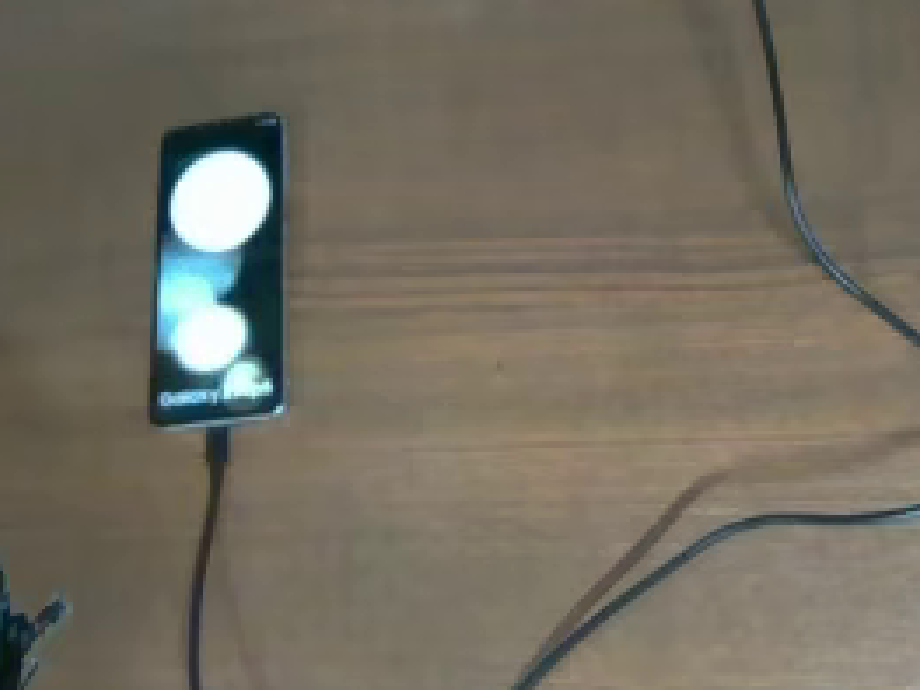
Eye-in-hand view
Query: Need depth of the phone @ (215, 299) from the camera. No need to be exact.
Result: 0.58 m.
